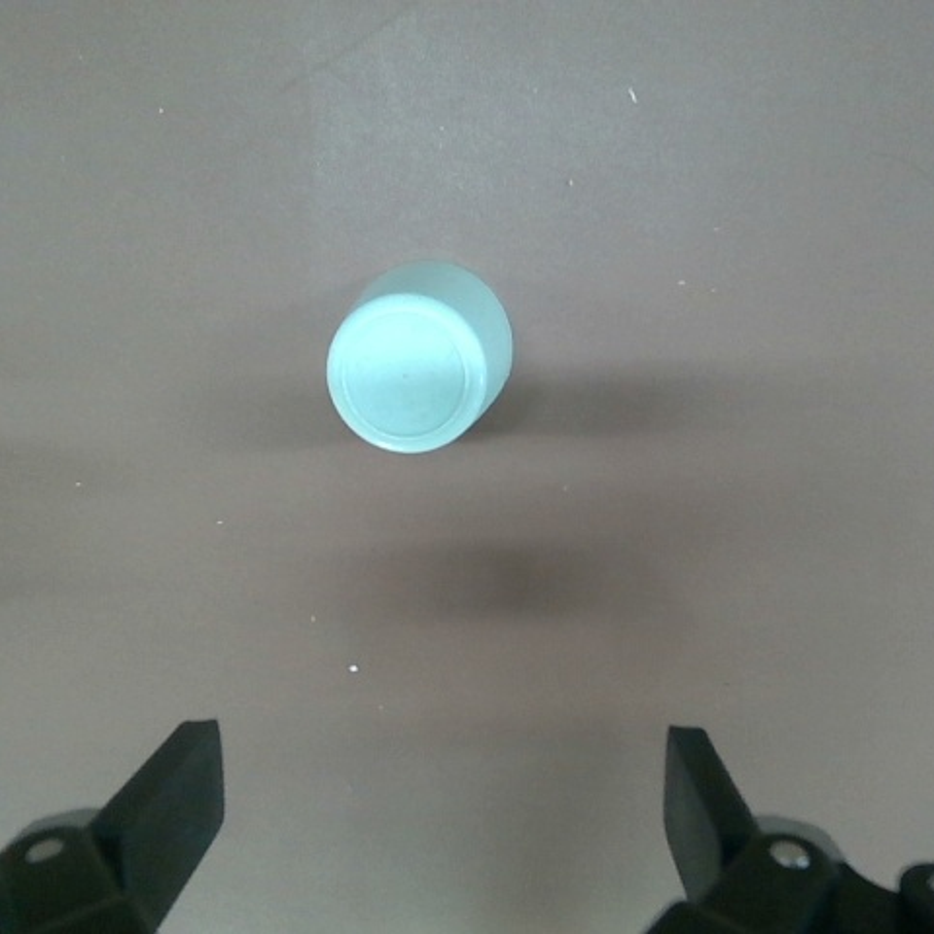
the light blue cup at pixel (421, 359) lateral side relative to the gripper	Left
TCP vertical move in camera frame for the light blue cup at pixel (421, 359)	Up
remaining gripper advance to the light blue cup at pixel (421, 359)	11 cm
